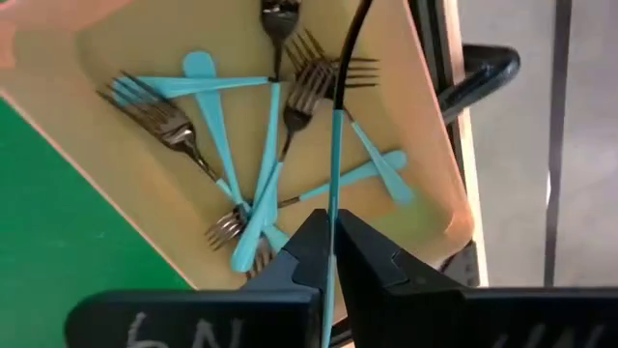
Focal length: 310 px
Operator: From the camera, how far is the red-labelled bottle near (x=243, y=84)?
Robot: not in view
Operator: depth check: the spot at (x=381, y=187) beyond the spot at (x=244, y=89)? Yes or no?
Robot: yes
